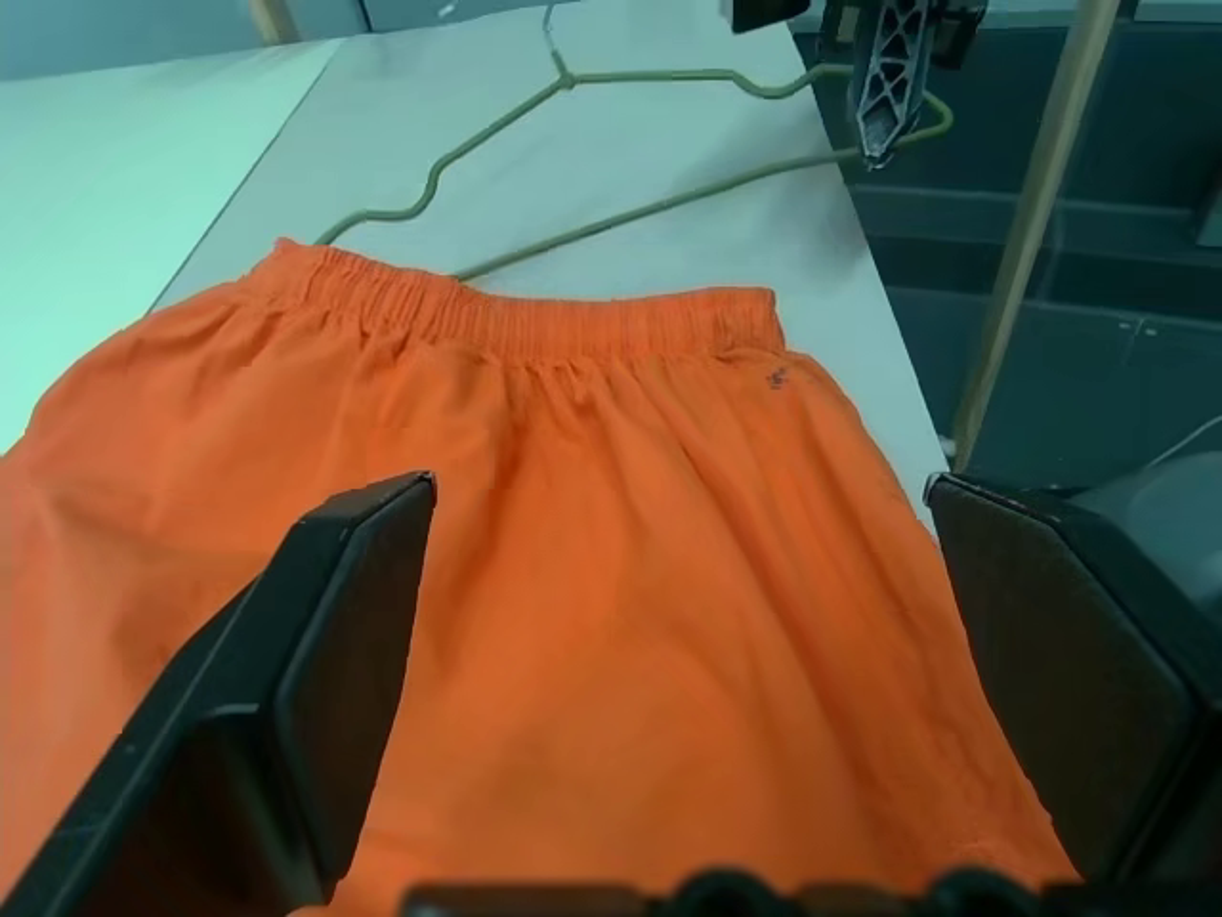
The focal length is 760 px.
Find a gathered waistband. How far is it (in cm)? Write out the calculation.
Position in the image: (426, 306)
Endpoints: (241, 282), (782, 338)
Size in the image = sqrt((782 - 241)**2 + (338 - 282)**2) = 544 px
Real size ~ 23.0 cm
Depth = focal length * real size / size in the image = 760 * 23.0 / 544 = 32.1 cm
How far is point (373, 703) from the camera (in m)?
0.078
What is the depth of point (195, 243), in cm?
42.8
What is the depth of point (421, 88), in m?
0.548
